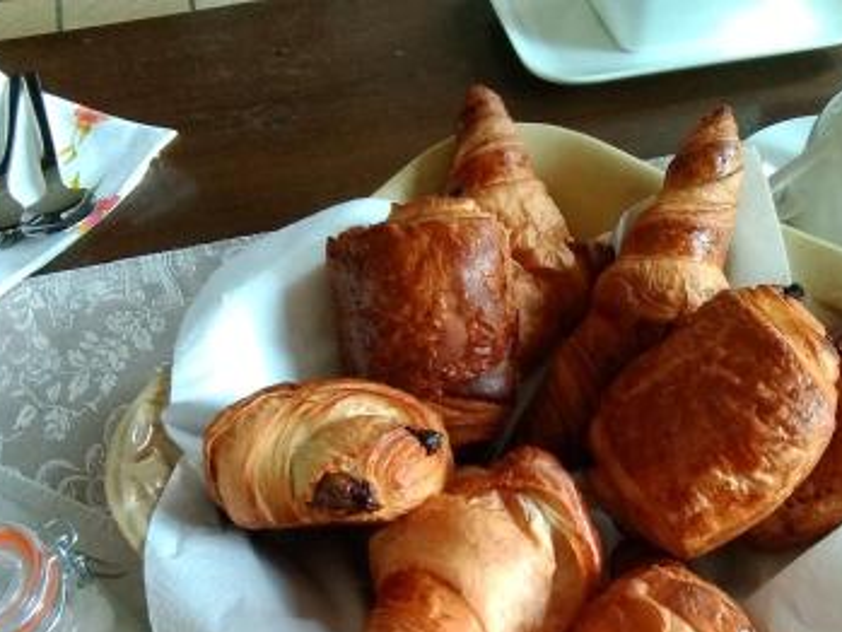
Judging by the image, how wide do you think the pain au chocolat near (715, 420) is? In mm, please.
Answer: About 71 mm.
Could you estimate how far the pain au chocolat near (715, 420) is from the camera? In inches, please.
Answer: About 20.7 in.
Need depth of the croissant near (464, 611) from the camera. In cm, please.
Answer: About 49.7 cm.
